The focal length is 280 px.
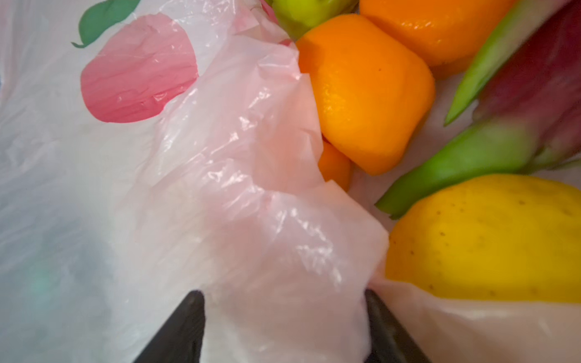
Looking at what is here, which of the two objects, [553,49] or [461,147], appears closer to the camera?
[553,49]

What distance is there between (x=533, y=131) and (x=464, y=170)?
24 millimetres

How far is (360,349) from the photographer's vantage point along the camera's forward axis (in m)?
0.09

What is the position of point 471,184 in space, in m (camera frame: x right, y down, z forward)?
(0.065, 0.000, 0.105)

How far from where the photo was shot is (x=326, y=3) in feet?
0.45

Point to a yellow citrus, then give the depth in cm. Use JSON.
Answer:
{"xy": [527, 238], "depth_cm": 8.9}

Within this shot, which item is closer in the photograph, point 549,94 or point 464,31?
point 549,94

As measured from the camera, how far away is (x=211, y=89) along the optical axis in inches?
4.68

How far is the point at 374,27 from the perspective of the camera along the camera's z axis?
0.398ft

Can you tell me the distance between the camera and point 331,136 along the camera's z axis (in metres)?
0.12

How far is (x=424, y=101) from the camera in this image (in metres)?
0.12

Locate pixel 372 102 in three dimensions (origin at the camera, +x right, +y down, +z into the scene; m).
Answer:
(0.033, -0.031, 0.112)

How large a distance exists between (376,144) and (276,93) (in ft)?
0.15

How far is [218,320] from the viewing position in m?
0.10

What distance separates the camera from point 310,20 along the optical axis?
5.59 inches
